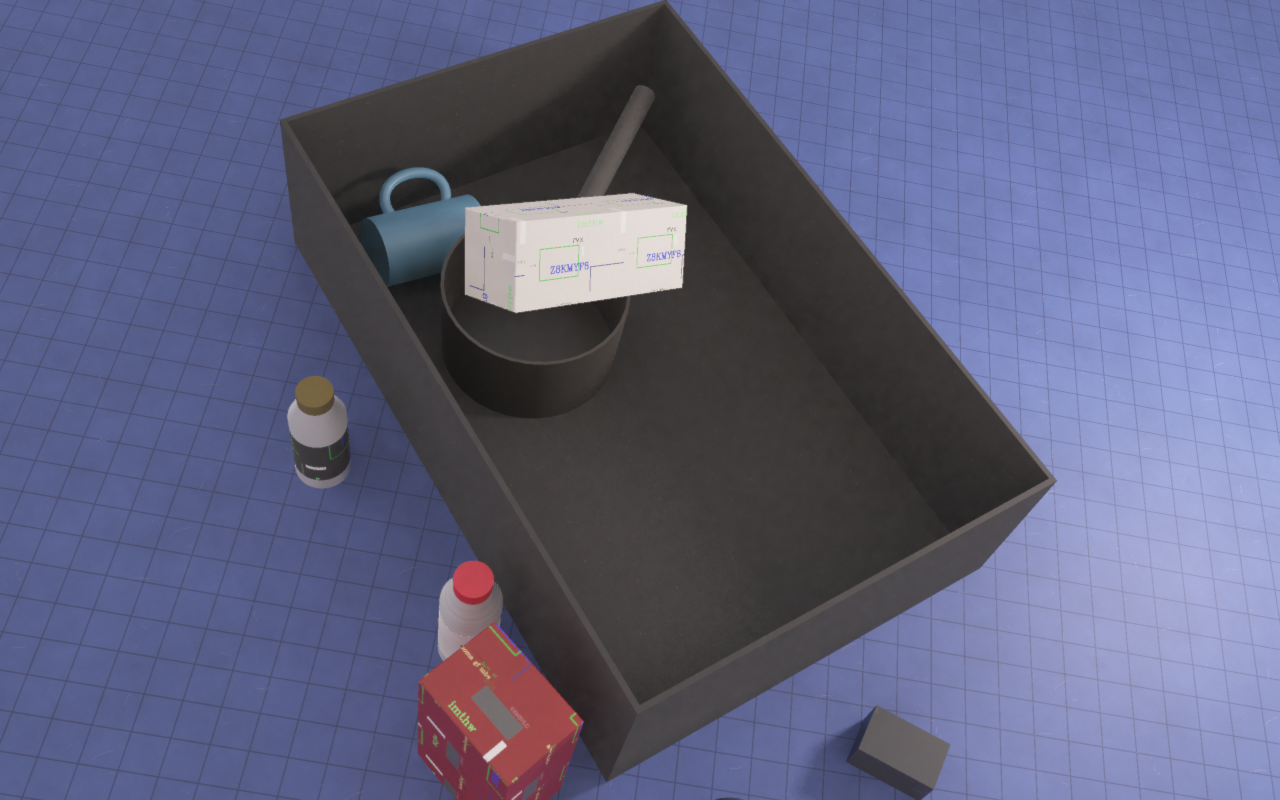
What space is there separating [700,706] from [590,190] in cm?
49.6

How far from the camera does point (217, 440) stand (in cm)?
114.5

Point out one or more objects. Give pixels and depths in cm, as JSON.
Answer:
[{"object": "block", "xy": [898, 753], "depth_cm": 104.8}]

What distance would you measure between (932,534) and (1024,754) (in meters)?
0.209

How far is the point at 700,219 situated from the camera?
135.7 cm

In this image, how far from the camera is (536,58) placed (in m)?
1.238

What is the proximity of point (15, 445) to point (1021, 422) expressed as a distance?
92.6 centimetres

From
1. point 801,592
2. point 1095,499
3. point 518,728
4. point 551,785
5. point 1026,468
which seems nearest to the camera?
point 518,728

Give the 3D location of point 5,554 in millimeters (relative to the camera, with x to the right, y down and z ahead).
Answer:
(-518, 126, 1063)

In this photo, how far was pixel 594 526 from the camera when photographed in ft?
3.779

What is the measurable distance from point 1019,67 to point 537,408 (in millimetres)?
778

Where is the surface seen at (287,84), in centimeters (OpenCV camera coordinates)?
(-37.2, -33.3, 137.5)

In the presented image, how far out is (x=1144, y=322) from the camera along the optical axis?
1.376 meters

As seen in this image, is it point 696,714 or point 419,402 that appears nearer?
point 696,714

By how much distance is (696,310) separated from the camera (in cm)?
129.4

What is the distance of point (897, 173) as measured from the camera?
1437mm

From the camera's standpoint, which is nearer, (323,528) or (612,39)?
(323,528)

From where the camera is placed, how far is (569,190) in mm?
1351
